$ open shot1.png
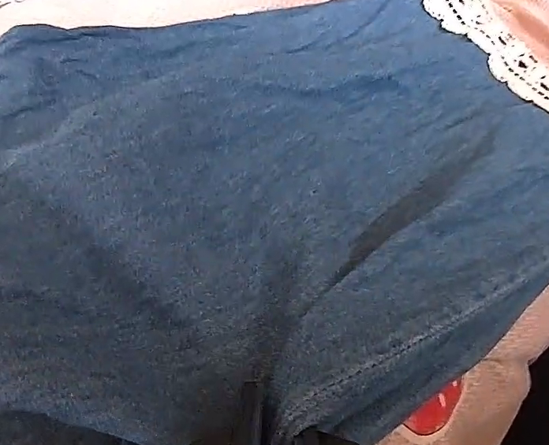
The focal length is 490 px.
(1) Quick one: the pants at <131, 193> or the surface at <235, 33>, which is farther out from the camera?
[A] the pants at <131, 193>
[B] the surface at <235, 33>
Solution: B
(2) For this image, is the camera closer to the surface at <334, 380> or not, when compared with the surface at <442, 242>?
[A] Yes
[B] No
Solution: A
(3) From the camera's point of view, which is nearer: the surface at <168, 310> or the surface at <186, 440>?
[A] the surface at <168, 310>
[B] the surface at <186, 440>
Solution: B
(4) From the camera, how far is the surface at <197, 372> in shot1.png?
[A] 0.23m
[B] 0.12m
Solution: B
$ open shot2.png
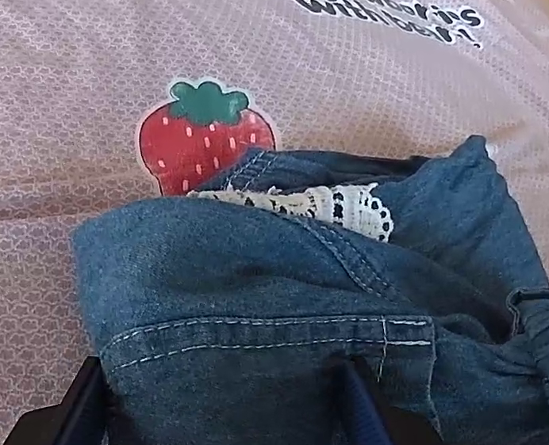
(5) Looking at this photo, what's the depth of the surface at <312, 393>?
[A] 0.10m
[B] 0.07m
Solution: A
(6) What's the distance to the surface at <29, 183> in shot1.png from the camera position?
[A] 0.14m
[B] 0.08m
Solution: A
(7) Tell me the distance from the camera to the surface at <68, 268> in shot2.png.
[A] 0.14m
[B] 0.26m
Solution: A
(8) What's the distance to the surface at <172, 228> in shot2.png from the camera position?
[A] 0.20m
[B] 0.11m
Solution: B
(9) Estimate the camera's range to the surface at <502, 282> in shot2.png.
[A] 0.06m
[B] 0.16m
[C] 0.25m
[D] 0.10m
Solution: B
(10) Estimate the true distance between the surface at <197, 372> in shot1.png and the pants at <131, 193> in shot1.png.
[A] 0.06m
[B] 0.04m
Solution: A
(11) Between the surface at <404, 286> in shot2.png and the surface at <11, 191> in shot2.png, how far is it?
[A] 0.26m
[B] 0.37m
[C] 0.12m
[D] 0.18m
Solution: C
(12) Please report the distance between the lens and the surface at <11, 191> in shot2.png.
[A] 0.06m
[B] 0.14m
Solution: B
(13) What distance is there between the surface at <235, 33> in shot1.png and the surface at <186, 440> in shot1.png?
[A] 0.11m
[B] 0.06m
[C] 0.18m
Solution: C
